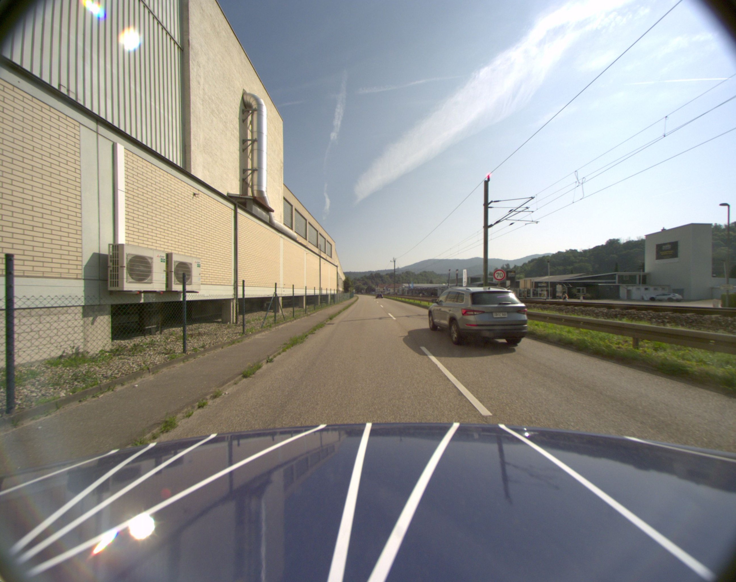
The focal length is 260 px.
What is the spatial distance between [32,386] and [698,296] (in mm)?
82263

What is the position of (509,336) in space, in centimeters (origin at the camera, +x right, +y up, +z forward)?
(259, -79, 479)

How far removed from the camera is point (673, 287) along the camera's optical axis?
52.0 m

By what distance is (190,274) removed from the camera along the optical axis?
7194 mm

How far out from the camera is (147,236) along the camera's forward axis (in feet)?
21.2

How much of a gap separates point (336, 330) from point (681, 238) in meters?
75.2

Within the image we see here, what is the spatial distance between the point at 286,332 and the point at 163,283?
4.81 metres

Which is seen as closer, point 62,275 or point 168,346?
point 62,275

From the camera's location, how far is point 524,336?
4739 millimetres

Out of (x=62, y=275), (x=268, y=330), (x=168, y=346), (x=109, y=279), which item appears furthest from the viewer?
(x=268, y=330)

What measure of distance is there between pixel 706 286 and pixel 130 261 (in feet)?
272

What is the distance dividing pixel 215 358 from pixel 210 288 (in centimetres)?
333

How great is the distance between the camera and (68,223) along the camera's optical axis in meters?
4.79

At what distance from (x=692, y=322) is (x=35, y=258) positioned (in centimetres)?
1677

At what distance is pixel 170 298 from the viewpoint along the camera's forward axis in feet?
22.0

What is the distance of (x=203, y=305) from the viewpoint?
10246mm

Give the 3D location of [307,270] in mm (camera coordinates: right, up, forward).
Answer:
(-4993, 1855, 20986)

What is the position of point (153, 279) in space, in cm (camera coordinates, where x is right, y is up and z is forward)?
(-503, 33, 602)

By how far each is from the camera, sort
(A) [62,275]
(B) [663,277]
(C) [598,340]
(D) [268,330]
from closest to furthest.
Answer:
(A) [62,275] < (C) [598,340] < (D) [268,330] < (B) [663,277]

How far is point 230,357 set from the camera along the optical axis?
6.71m

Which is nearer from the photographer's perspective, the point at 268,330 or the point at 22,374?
the point at 22,374

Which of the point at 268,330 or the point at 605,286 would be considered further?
the point at 605,286

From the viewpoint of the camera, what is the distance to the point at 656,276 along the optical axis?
181 ft
